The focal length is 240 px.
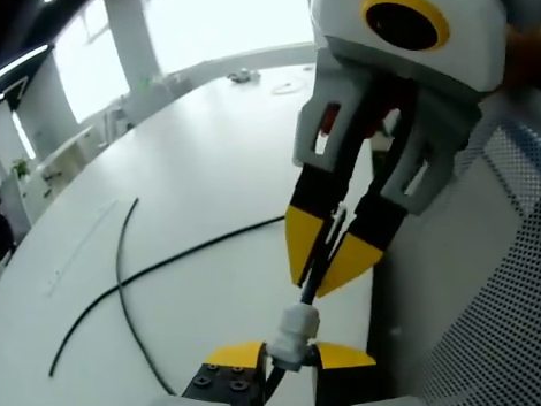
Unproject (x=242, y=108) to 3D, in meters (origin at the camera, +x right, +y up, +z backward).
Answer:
(-0.106, 0.348, -0.847)

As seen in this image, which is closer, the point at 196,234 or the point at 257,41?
the point at 196,234

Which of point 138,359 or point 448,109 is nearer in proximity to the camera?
point 448,109

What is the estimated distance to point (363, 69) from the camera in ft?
0.329

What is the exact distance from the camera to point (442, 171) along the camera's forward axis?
0.091 m

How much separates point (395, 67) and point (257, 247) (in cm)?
26.4

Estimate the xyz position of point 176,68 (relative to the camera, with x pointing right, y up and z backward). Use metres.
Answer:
(-1.084, 1.569, -2.353)

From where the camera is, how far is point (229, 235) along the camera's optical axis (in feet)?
1.102

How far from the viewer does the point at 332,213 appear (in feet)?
0.410

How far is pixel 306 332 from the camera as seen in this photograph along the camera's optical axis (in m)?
0.103

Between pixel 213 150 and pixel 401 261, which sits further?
pixel 213 150

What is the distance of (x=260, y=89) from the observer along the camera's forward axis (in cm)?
106.9

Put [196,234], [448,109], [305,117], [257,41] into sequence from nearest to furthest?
[448,109], [305,117], [196,234], [257,41]

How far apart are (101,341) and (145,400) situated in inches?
4.71

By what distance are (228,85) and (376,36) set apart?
4.988 feet

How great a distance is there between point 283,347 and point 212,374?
0.129 feet

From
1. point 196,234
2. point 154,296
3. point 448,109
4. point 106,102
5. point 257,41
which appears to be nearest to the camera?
point 448,109

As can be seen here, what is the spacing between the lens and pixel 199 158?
572 millimetres

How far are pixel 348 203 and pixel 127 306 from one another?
1.145 feet

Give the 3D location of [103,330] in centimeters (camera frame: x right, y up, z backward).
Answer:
(-24.3, -16.8, -24.9)

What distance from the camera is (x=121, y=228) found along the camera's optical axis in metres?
0.425

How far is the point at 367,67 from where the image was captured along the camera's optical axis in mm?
98

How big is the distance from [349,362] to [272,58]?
2469 mm
